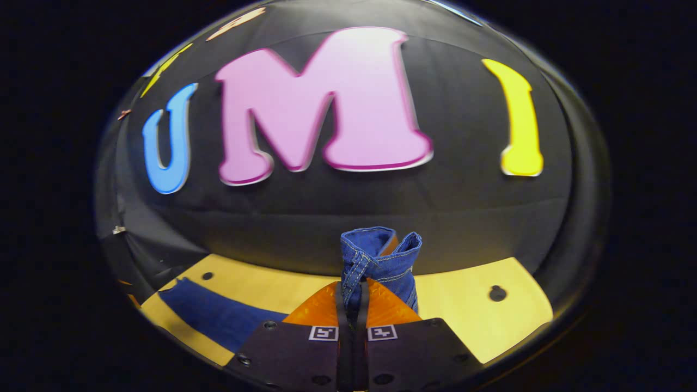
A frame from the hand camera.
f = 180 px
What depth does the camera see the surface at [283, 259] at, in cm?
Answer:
Somewhere near 39.2 centimetres.
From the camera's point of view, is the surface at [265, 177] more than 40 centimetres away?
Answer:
No.
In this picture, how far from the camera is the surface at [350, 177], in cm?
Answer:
It's 26.9 centimetres away.
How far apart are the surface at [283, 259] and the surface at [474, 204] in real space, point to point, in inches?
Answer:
Looks like 17.8 inches.
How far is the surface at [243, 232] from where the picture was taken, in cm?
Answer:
The surface at [243, 232] sits about 35.5 centimetres away.
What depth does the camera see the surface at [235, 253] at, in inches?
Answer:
Depth: 16.4 inches.
